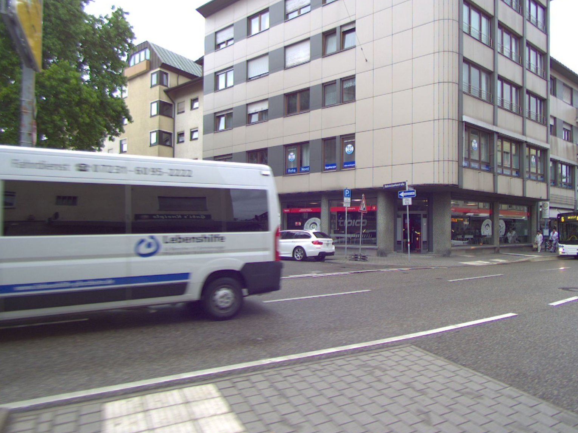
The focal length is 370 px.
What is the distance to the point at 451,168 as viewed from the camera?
59.9 ft

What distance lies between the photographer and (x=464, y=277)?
10.2 metres

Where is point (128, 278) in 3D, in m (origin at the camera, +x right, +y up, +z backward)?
(-2.22, -0.82, -5.26)

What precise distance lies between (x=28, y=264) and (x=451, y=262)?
15.4 m

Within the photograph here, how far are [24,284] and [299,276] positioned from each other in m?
3.79

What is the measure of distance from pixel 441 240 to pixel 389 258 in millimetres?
4755

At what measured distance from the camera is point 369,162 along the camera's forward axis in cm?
2050

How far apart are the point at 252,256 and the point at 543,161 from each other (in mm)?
26251

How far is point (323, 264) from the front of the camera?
14.0m

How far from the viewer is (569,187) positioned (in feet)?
99.2

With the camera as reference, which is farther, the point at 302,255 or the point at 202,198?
the point at 302,255

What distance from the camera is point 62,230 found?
4.96 meters

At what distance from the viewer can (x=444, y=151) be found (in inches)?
714

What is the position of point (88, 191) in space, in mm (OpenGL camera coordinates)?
(-2710, 328, -5165)

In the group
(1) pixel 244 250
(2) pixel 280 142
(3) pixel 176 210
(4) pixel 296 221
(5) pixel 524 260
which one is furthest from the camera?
(2) pixel 280 142

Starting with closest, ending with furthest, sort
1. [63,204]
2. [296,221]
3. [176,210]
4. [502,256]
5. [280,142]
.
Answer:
[63,204] < [176,210] < [296,221] < [502,256] < [280,142]

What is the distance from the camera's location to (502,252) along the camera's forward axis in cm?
2072

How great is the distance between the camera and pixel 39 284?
4.75 metres

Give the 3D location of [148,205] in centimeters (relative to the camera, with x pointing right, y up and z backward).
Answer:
(-199, 16, -539)

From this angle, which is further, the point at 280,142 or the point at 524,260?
the point at 280,142

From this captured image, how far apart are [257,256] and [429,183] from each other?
1458 cm

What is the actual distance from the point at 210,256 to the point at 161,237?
2.52ft
